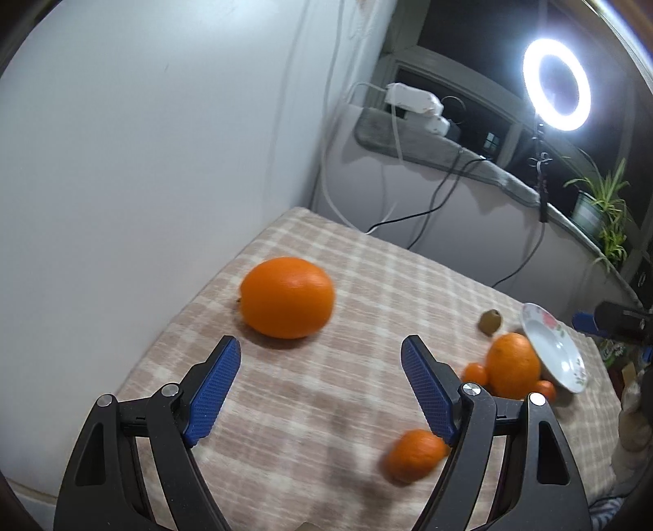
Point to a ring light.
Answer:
(557, 84)

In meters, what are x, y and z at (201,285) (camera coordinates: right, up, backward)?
(-0.111, -0.013, -0.215)

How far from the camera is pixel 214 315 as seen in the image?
19.6 centimetres

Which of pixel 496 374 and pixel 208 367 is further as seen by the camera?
pixel 496 374

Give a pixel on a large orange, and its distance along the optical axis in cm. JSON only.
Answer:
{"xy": [287, 303], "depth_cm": 17.6}

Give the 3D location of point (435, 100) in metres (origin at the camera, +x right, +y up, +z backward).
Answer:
(0.216, 0.322, -0.357)

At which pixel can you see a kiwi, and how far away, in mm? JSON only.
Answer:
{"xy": [490, 321], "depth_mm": 260}

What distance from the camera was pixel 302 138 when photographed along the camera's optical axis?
0.327 metres

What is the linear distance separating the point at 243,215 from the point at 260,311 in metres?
0.124

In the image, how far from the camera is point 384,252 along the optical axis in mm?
360

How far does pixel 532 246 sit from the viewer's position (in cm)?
43.6

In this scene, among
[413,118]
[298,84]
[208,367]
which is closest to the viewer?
[208,367]

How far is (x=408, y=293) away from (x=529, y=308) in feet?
0.749

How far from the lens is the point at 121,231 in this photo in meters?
0.102

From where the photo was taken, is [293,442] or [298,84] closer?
[293,442]

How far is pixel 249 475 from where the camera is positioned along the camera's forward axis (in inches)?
4.17

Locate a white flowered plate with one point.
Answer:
(555,347)

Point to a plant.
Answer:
[604, 208]

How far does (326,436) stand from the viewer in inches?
5.50

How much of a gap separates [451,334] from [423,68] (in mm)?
1223

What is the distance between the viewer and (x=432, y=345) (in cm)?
23.3

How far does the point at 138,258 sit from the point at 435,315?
29.6cm
